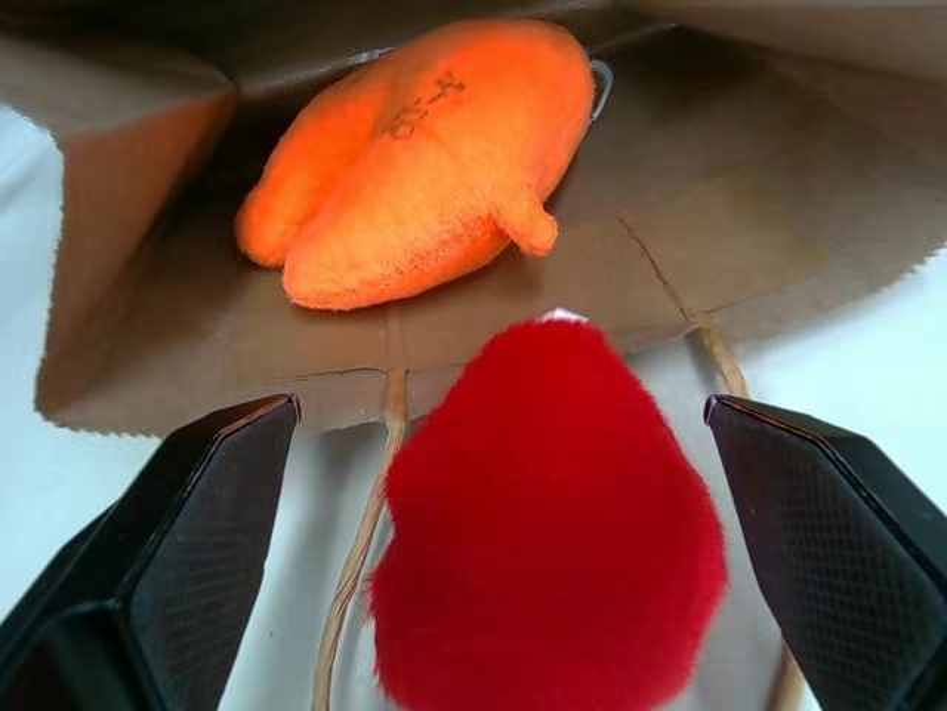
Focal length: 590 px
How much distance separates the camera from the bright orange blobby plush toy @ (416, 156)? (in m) I'd estimate 0.145 m.
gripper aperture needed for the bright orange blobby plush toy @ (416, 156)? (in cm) 10.8 cm
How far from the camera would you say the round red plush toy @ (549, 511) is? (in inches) Estimated at 3.6 in.
